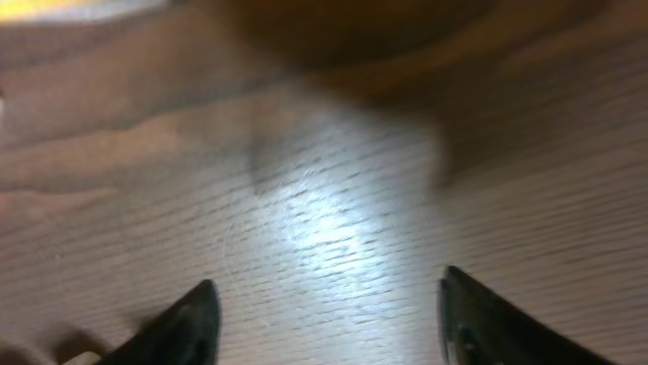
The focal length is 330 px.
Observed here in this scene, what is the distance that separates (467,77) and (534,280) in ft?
0.291

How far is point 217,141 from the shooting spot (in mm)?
113

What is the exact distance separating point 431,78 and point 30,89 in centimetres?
13.1

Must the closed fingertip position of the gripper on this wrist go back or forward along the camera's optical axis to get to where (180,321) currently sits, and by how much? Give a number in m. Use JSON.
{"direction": "back", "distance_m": 0.025}

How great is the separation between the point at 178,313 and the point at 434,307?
4.29 inches

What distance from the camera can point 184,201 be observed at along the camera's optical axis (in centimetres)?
12.5

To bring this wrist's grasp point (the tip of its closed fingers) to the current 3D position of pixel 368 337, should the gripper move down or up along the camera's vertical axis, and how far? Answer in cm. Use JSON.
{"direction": "down", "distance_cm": 3.7}

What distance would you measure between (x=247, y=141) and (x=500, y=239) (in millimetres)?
101

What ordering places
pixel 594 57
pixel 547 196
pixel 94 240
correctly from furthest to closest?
pixel 94 240 > pixel 547 196 > pixel 594 57

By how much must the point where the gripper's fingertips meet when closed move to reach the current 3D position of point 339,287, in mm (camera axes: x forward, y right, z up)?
(44, 8, -10)

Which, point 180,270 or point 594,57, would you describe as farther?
point 180,270

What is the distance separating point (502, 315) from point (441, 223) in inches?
2.33

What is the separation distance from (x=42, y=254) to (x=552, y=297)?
217 millimetres

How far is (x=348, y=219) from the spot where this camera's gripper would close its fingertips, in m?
0.037

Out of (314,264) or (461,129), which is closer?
(461,129)

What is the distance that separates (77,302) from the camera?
15.3cm

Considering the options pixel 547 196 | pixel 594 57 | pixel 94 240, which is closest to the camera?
pixel 594 57

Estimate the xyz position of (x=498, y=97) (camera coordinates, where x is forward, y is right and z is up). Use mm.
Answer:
(101, 55, 26)

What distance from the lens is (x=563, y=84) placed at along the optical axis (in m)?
0.099

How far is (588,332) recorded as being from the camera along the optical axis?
5.59 inches

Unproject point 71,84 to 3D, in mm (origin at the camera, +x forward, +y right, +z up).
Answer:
(107, -82, 32)

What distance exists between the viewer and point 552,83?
99mm

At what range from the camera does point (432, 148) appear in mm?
110

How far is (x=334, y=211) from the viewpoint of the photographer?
123 millimetres

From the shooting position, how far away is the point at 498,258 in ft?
0.419

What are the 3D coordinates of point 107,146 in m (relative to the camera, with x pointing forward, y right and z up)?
(0.116, -0.076, 0.012)

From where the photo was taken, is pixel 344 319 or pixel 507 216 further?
pixel 344 319
